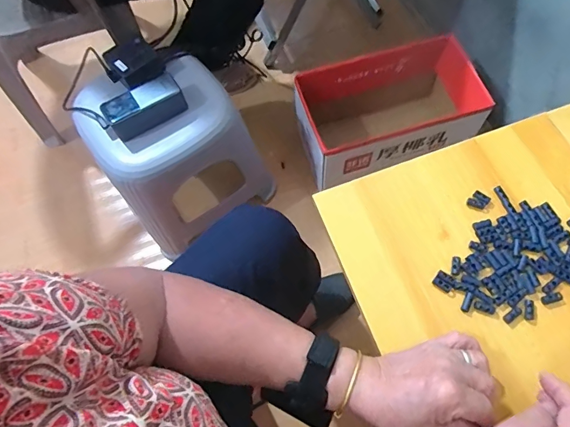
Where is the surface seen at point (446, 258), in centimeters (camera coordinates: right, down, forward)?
(16.0, 4.5, 39.3)

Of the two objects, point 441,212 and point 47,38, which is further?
point 47,38

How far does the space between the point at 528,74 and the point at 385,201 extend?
60.9cm

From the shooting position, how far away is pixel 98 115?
69.8 cm

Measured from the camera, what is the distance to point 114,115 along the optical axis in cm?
66.9

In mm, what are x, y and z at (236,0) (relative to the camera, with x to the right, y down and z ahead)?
(-101, -453, 876)

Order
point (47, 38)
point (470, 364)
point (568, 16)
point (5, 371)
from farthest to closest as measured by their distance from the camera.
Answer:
point (47, 38)
point (568, 16)
point (470, 364)
point (5, 371)

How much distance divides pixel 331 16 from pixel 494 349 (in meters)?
1.243

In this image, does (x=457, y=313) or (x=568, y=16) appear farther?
(x=568, y=16)

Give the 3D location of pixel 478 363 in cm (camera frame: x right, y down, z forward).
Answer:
(15.8, 12.2, 32.2)

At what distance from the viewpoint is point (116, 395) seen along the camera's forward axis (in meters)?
0.233

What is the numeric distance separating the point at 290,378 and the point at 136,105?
1.712 ft

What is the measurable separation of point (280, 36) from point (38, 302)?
95.9 centimetres

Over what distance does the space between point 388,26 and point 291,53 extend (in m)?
0.292

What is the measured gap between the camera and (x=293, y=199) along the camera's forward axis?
37.97 inches

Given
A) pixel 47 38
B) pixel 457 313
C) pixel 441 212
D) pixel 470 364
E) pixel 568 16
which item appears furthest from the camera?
pixel 47 38

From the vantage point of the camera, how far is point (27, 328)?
0.217 m

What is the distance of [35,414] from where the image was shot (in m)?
0.191

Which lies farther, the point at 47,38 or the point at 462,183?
the point at 47,38

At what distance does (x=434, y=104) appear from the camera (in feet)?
3.217

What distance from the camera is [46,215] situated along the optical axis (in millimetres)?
1059

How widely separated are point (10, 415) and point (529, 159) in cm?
47.2

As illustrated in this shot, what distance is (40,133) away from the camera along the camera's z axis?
3.309 ft
